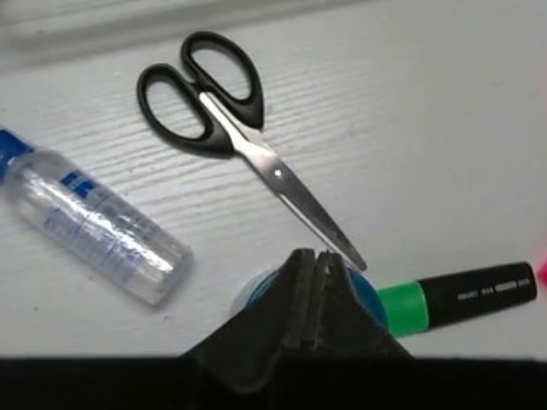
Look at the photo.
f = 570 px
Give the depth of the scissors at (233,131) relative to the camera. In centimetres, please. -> Roughly 31 centimetres.
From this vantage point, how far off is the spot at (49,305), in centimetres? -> The depth is 29 centimetres.
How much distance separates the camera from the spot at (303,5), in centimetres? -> Its depth is about 33 centimetres.
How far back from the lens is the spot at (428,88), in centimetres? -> 33 centimetres or so.
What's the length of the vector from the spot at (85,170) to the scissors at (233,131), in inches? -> Best guess: 3 inches.
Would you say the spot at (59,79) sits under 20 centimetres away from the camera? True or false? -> false
